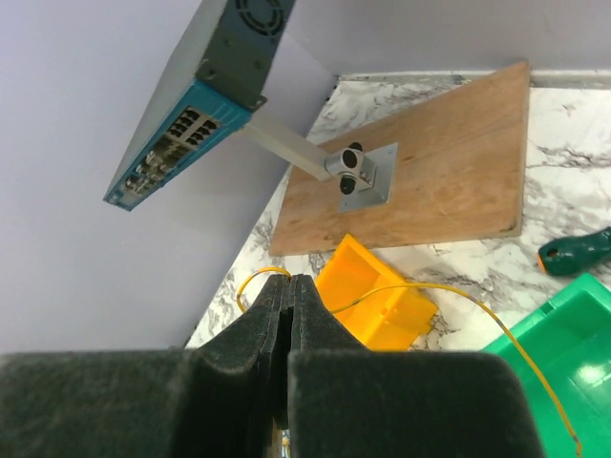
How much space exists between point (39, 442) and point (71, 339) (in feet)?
3.02

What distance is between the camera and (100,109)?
2.194 feet

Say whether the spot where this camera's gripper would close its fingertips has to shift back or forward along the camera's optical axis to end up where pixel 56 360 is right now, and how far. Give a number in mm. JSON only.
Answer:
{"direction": "back", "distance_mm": 115}

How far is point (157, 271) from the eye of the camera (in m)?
0.81

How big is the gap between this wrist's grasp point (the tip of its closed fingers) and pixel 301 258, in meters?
0.49

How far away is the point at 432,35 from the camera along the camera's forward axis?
500 millimetres

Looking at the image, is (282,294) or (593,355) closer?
(282,294)

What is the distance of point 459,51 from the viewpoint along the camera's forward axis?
497 millimetres

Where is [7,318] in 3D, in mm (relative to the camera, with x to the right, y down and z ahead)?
(-582, 169, 716)

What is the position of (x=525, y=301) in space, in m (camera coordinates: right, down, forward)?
(0.202, 0.066, 0.346)

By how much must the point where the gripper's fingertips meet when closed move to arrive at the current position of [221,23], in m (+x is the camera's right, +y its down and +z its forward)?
(-0.048, -0.150, 0.085)

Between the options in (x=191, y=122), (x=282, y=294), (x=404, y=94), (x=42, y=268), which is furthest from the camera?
(x=42, y=268)

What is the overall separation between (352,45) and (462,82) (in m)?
0.22

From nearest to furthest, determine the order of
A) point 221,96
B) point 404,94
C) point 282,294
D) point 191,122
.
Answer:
1. point 282,294
2. point 221,96
3. point 191,122
4. point 404,94

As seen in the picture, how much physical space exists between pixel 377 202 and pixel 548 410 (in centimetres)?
31.0

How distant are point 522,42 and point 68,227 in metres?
0.79

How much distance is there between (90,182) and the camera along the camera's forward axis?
2.299 feet

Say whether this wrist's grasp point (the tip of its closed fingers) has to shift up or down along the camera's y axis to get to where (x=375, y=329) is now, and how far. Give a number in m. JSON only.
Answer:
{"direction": "down", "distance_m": 0.077}

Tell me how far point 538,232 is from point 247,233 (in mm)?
629

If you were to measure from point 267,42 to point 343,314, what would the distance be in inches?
13.62

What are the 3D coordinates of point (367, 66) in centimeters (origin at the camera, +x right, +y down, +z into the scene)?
(11.0, -30.7, 69.5)

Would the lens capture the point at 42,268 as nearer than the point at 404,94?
No

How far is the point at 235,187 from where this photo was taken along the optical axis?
2.699 feet

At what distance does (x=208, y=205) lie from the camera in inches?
31.97

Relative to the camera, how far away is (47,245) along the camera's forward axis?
0.70 meters

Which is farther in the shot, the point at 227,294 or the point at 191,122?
the point at 227,294

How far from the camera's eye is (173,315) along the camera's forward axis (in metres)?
0.86
